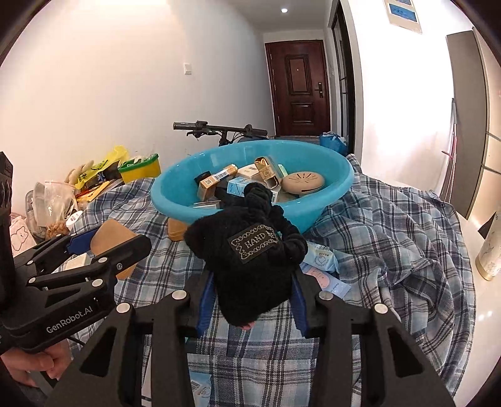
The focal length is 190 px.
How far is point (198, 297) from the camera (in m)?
0.077
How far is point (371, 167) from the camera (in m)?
1.347
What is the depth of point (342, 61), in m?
1.870
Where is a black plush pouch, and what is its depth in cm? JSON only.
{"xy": [247, 263], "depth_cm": 9.1}
